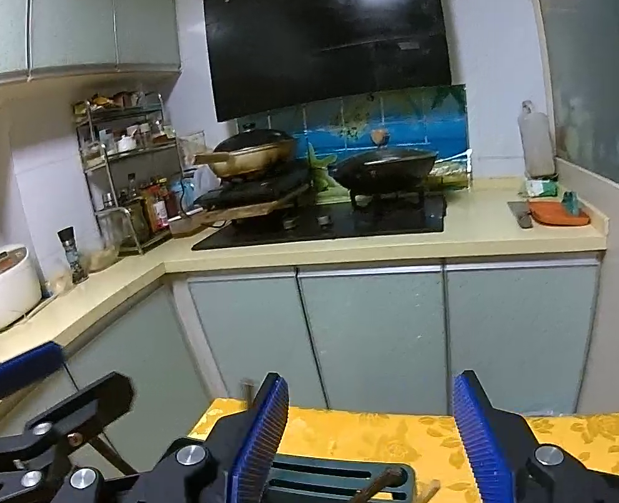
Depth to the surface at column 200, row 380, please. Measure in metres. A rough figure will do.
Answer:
Looks like 1.25 metres.
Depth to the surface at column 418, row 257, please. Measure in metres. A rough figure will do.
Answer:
Looks like 0.85 metres.
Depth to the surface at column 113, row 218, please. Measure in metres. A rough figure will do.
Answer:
Looks like 1.29 metres.
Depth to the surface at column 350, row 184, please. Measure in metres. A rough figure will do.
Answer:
Looks like 1.05 metres.
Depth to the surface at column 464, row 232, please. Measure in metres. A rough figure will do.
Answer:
Looks like 0.86 metres.
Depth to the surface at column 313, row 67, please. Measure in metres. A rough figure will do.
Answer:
Looks like 1.20 metres.
